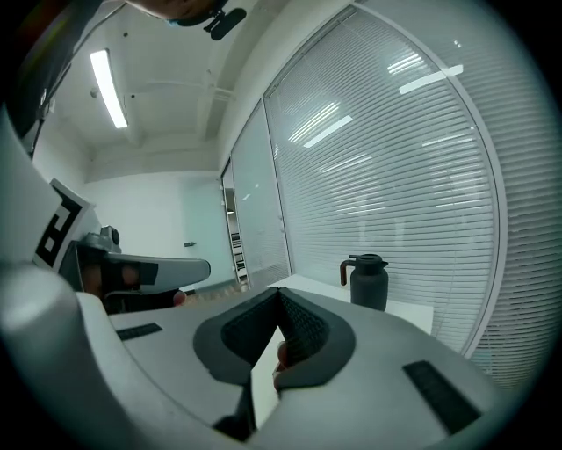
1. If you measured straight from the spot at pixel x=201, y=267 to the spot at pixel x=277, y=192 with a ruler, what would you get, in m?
Around 0.924 m
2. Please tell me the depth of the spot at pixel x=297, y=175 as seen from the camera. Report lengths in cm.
Around 82.8 cm
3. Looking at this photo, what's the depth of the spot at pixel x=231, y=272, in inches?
Around 109.8 in
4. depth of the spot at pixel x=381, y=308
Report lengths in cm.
Around 35.1 cm
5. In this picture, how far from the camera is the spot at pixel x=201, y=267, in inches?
Around 4.9 in
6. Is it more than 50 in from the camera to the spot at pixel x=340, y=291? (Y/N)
N
